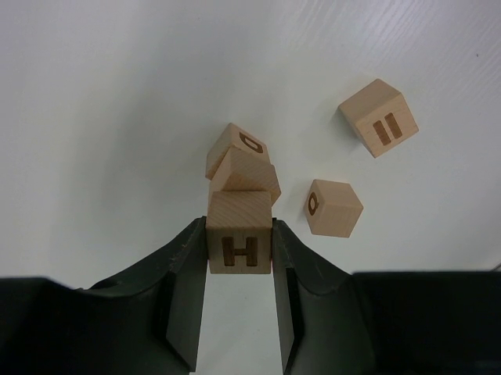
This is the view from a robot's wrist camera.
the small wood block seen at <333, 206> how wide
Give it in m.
0.042
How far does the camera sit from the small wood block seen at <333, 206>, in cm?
20.7
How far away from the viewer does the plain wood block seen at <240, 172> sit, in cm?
15.6
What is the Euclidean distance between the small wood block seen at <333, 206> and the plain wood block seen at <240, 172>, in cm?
8.2
